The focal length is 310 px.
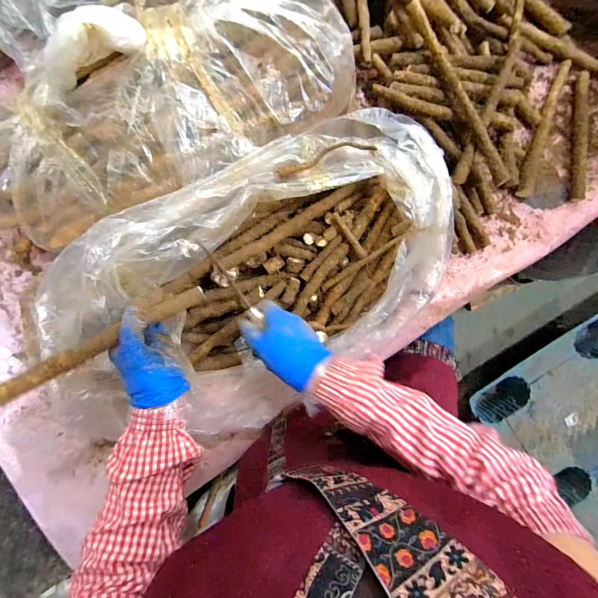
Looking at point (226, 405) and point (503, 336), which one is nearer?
point (226, 405)

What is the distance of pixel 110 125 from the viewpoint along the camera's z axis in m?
0.429

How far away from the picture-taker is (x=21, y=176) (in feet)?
1.433

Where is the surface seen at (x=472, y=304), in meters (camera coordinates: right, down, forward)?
(0.742, 0.025, 1.344)

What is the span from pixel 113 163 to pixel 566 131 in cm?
76.6

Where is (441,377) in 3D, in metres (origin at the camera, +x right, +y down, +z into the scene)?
(0.286, 0.159, 0.631)

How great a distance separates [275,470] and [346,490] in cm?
17.3

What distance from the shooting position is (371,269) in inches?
18.75

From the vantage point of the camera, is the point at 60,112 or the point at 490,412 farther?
the point at 490,412

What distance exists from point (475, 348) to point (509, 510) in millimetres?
1234

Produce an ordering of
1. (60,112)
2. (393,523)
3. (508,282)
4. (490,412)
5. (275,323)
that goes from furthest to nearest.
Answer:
(508,282), (490,412), (60,112), (275,323), (393,523)

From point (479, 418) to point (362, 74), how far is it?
1.179 meters

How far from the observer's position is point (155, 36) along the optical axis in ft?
1.395

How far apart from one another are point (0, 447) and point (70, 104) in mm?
570

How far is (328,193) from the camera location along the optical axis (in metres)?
0.471

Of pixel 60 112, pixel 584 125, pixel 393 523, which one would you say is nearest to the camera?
pixel 393 523

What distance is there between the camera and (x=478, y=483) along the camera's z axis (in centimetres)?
28.8

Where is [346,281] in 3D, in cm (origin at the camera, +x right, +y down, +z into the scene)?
(7.3, -2.7, 48.9)

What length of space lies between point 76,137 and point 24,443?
527 mm

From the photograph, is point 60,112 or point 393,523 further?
point 60,112

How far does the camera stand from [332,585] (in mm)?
201

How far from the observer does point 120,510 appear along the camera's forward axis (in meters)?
0.321

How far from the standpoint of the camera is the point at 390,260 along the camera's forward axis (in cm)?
47.0
